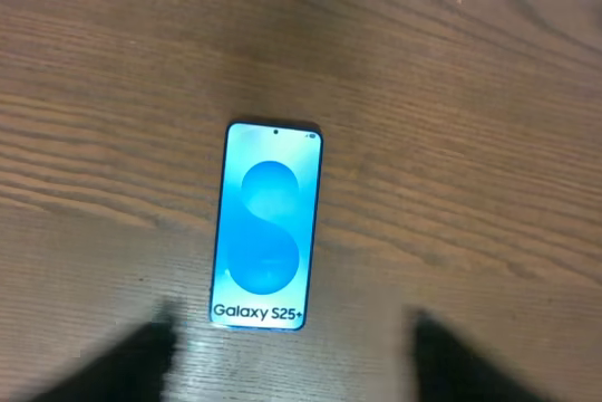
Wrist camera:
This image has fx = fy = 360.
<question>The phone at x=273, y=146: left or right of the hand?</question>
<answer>left</answer>
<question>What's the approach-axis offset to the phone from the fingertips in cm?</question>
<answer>19.7 cm</answer>
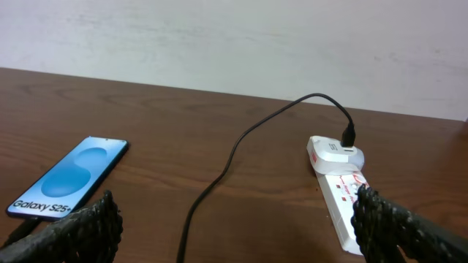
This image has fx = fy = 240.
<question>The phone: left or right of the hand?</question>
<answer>left</answer>
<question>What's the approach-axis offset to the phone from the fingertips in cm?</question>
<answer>15.9 cm</answer>
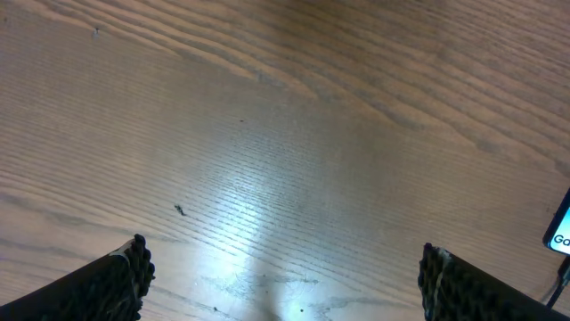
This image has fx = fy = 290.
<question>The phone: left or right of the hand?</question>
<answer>right</answer>
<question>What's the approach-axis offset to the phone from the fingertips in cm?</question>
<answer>15.6 cm</answer>
